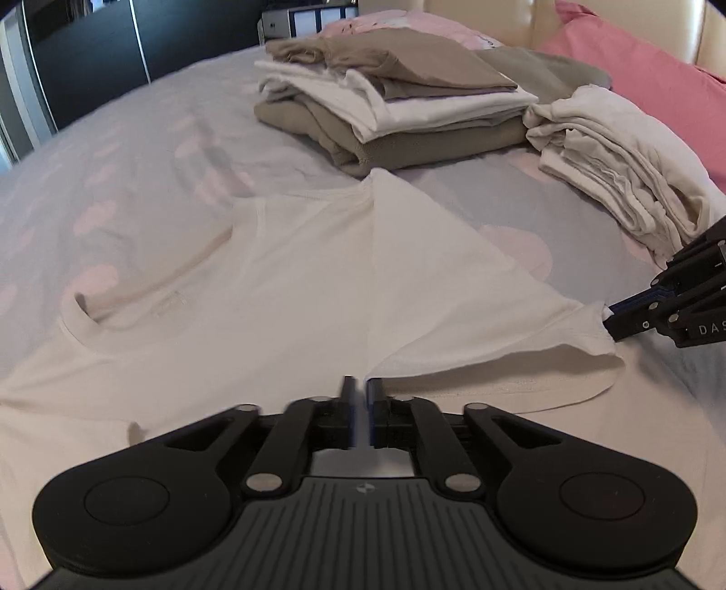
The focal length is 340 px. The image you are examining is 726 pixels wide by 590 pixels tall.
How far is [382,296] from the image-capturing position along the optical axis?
20.6cm

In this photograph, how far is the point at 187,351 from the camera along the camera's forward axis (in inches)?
7.47

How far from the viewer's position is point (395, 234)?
8.99 inches

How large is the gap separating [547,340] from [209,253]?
24.4cm

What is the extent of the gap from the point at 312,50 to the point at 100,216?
311mm

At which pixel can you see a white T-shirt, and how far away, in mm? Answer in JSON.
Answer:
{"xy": [272, 291], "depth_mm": 218}

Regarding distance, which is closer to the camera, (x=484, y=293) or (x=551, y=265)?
(x=484, y=293)

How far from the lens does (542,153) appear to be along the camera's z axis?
319 mm

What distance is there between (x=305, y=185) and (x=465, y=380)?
231 mm

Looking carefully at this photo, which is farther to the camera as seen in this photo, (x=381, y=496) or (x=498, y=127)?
(x=498, y=127)

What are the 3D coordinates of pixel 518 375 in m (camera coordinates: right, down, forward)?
(0.083, 0.039, 0.166)

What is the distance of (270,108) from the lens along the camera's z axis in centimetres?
38.6

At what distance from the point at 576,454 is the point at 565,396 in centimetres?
12.1

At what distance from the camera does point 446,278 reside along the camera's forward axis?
7.97 inches

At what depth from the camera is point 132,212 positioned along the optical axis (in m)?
0.301

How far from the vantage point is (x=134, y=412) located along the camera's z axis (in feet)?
0.538

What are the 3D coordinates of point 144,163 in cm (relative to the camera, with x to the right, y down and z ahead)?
(-31.8, -20.2, 38.2)

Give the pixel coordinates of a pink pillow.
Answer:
(645,68)

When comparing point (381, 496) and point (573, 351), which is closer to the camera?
point (381, 496)
